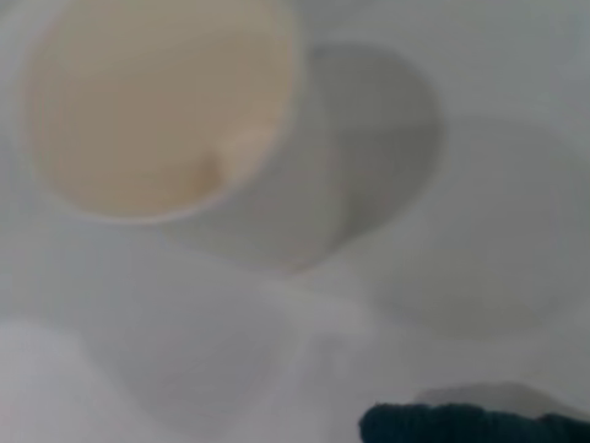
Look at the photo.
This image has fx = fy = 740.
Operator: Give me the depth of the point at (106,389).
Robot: 257 millimetres
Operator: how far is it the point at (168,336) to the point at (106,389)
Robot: 28 millimetres
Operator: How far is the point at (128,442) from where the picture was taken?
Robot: 248 millimetres
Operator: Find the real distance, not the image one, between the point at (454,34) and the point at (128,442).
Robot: 178 millimetres
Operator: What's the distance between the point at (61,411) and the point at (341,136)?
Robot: 135 millimetres
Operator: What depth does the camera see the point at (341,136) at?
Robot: 259 millimetres
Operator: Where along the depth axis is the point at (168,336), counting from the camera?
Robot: 257 millimetres
